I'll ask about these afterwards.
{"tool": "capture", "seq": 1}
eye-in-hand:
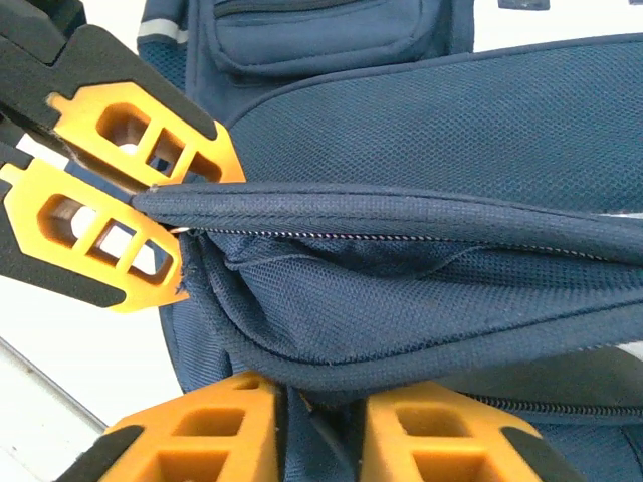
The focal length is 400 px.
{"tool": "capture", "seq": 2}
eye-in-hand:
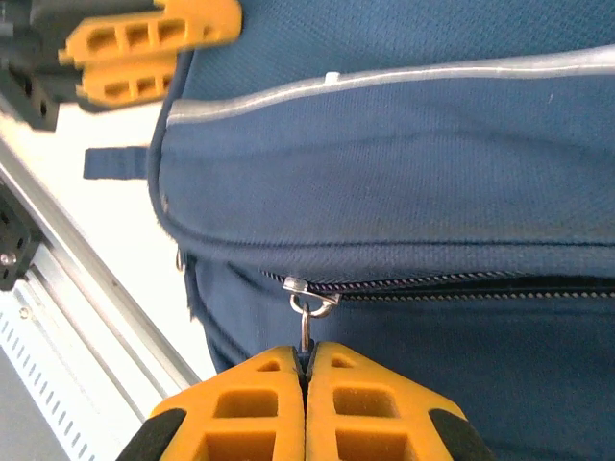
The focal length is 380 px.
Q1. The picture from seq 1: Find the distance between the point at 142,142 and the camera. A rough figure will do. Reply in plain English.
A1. The picture puts the point at 142,142 at a depth of 0.10 meters.

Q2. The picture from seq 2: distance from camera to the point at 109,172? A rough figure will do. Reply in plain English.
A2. The estimated depth of the point at 109,172 from the camera is 0.29 meters.

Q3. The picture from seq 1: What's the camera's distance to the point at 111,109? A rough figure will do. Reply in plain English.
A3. In camera coordinates, the point at 111,109 has a depth of 0.10 meters.

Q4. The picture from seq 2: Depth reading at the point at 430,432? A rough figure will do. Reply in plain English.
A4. The point at 430,432 sits 0.06 meters from the camera.

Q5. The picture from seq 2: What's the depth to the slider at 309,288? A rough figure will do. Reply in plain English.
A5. The z-distance from the camera to the slider at 309,288 is 0.09 meters.

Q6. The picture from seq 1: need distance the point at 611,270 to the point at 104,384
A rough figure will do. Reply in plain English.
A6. Measured point to point, the point at 611,270 and the point at 104,384 are 0.31 meters apart.

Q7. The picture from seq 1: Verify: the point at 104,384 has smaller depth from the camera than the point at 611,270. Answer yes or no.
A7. no

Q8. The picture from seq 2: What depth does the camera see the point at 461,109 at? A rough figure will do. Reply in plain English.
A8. The point at 461,109 sits 0.10 meters from the camera.

